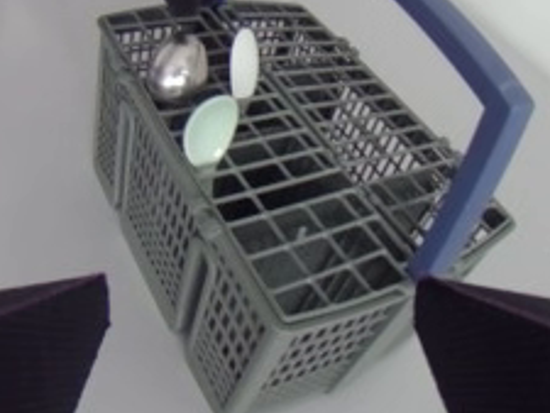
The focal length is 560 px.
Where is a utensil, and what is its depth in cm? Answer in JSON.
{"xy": [179, 67], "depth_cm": 26.4}
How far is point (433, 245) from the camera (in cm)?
20.9
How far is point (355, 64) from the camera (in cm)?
34.1
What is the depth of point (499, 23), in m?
0.779
